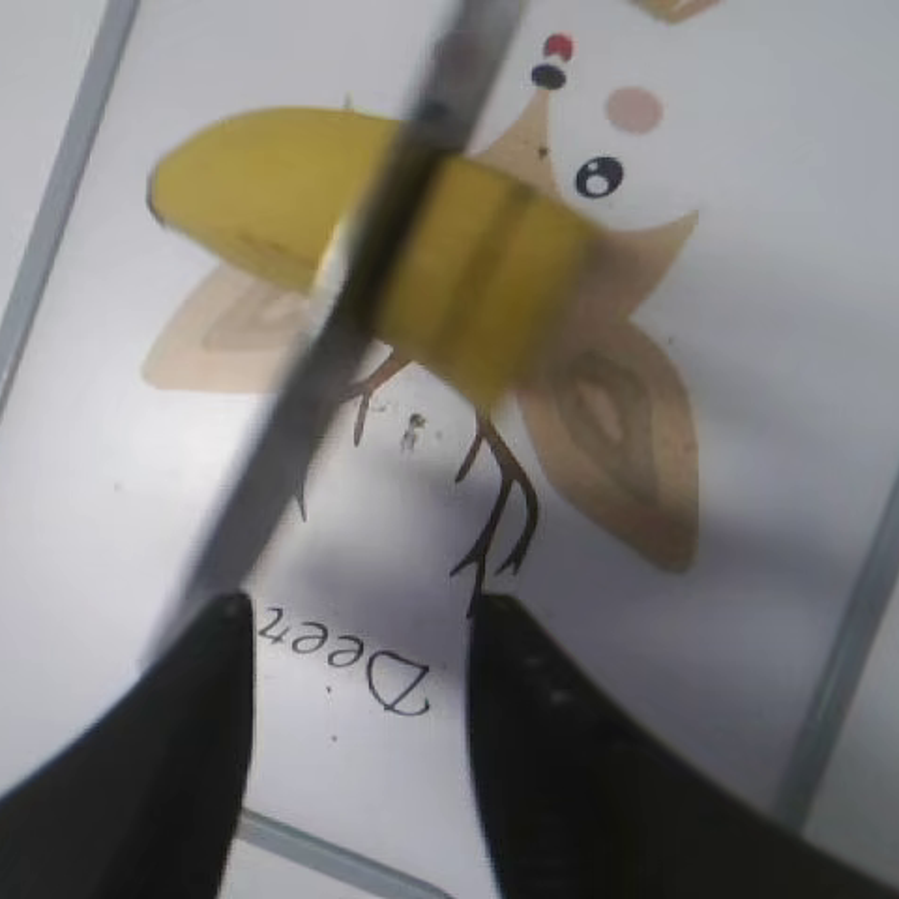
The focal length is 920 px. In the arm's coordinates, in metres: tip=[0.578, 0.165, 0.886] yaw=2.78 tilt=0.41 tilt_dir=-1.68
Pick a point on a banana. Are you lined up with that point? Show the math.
Banana: at (489, 281)
Where the gripper would land: (396, 563)
Offset right in the image ≈ 0.020 m
Offset up in the image ≈ 0.063 m
Image right, in the arm's axes = (cos(yaw), sin(yaw)) = (cos(2.78), sin(2.78)) = (-0.935, 0.354)
Image up, in the arm's axes = (-sin(yaw), cos(yaw)) = (-0.354, -0.935)
Move = offset right · image right + offset up · image up = 0.020 · (-0.935, 0.354) + 0.063 · (-0.354, -0.935) = (-0.041, -0.052) m
New position = tip + move = (0.578, 0.165) + (-0.041, -0.052) = (0.537, 0.113) m
Distance to move = √((-0.041)² + (-0.052)²) = 0.066 m
Lined up (within 0.02 m)? 0.066 ≥ 0.02, so no
